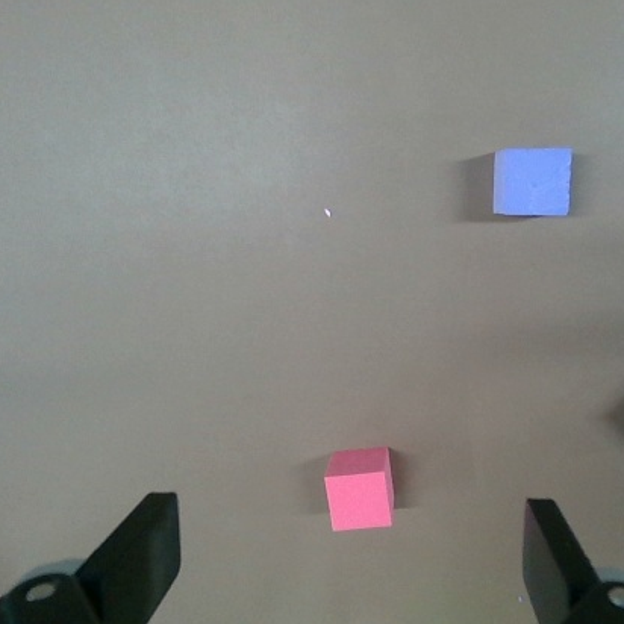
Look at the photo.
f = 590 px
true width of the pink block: 6.4 centimetres.
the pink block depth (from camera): 57.5 centimetres.
